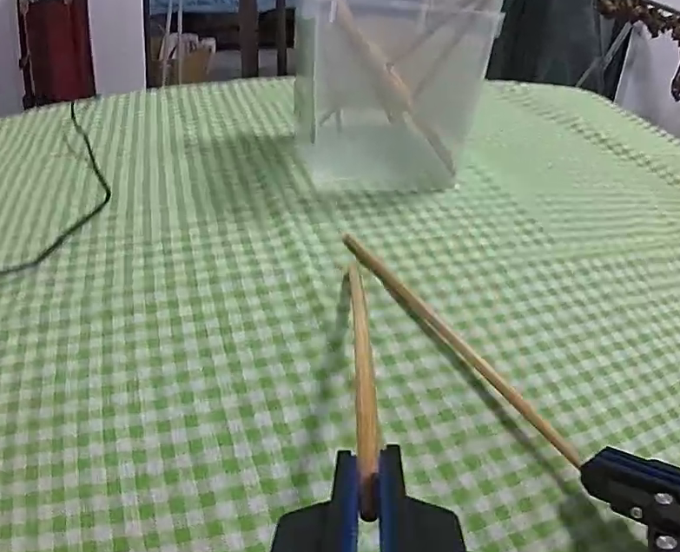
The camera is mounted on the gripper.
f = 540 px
Does the point at <472, 295> sit beyond the 500 millimetres mark from the camera? Answer in JSON. -> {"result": false}
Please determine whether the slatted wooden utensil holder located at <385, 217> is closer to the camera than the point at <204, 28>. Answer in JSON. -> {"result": null}
Give the pixel coordinates of the tabletop. Answer in JSON. -> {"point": [110, 356]}
How far away does the point at <383, 95> sit from the point where this was shot in millimetres? Roughly is fine. Answer in JSON. -> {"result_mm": 382}
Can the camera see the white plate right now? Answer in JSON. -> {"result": false}
